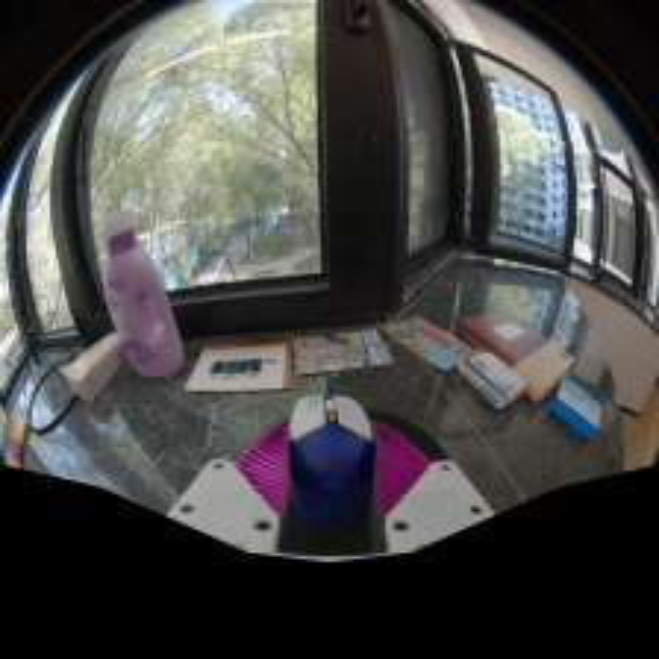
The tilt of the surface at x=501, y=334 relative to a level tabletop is 1 degree.
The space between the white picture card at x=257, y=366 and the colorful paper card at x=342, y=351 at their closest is 9 mm.
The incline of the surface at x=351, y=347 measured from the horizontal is 1 degree.
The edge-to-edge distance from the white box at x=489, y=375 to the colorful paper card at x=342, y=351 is 102 mm.
